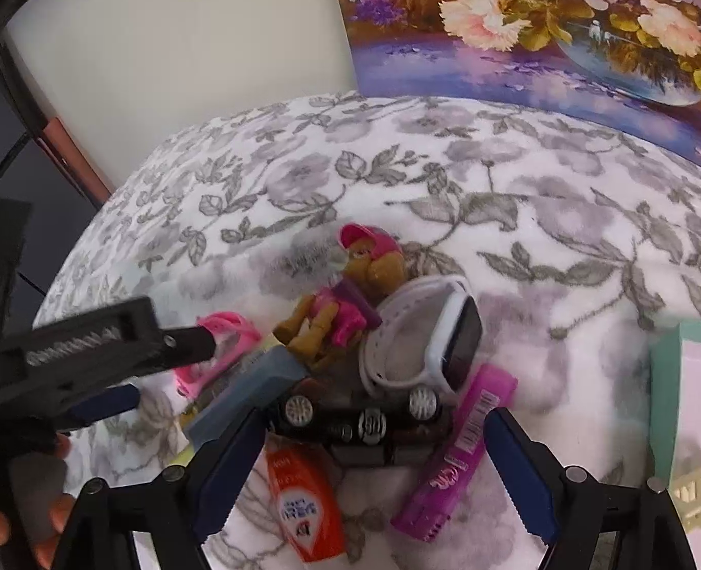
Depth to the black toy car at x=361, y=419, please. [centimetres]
10.3 centimetres

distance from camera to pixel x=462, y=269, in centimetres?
16.5 centimetres

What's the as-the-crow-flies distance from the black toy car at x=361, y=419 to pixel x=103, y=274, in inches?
14.9 inches

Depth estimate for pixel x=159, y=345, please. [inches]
3.6 inches

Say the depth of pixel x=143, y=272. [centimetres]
26.6 centimetres

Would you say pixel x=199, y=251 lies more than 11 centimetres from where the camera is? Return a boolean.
true

